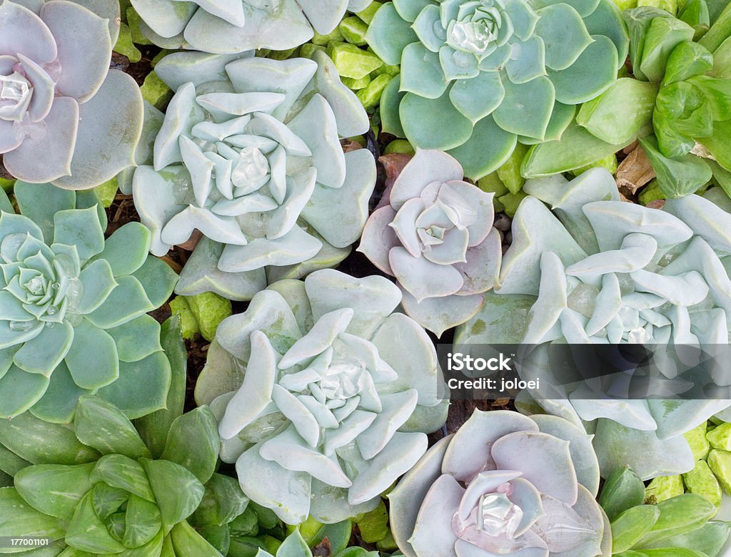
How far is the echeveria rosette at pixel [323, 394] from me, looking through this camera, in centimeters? roughly 40.2 centimeters
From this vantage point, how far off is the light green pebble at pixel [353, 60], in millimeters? roughly 423 millimeters
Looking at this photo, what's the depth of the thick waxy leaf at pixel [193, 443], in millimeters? roughly 398 millimeters
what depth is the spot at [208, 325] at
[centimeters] roughly 43.2 centimeters
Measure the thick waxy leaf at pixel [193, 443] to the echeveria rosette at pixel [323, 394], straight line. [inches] roughly 2.1 inches
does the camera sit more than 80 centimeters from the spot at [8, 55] no
